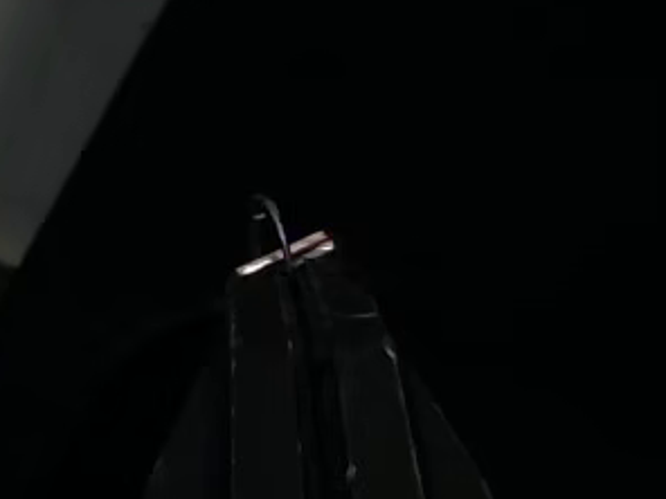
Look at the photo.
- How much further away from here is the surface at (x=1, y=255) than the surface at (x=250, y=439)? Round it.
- Approximately 0.76 m
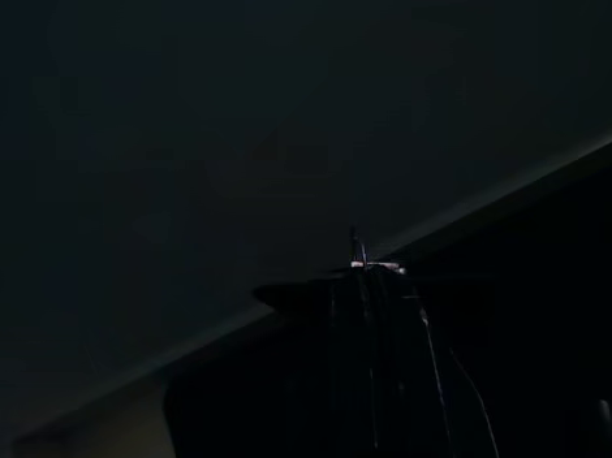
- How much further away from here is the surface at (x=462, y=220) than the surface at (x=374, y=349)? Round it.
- Approximately 0.57 m
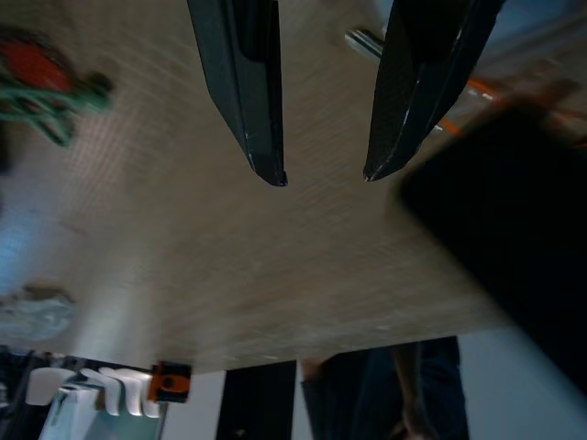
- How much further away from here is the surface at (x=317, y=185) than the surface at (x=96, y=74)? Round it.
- Approximately 0.06 m
